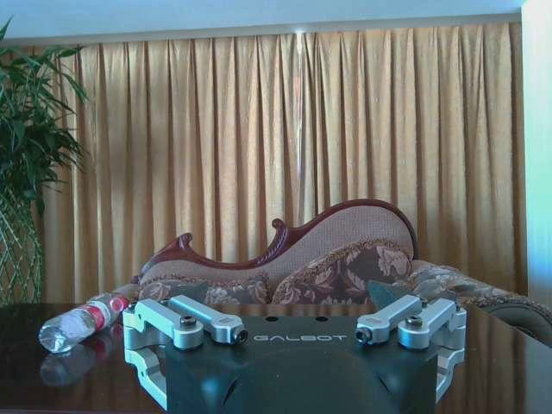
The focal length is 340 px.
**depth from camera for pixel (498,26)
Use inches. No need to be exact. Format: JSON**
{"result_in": 99}

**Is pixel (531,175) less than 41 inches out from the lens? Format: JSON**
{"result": false}

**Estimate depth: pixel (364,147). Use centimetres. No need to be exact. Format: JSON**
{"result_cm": 257}

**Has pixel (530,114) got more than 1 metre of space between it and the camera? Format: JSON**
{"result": true}

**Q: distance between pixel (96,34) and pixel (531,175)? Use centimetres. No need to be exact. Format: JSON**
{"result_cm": 308}

